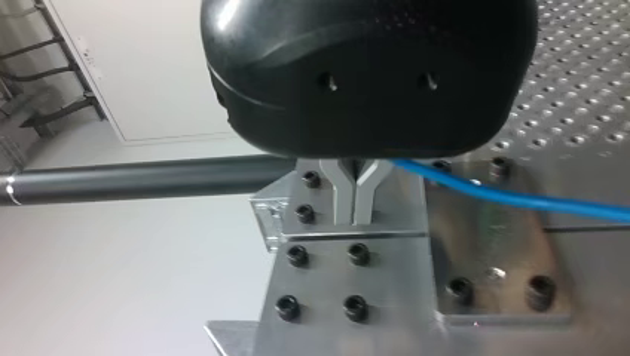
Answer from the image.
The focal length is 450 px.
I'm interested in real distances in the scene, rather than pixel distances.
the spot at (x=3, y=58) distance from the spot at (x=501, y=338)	2.03m
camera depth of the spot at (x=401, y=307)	0.19m
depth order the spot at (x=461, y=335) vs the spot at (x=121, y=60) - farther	the spot at (x=121, y=60)
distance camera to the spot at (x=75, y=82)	1.79m
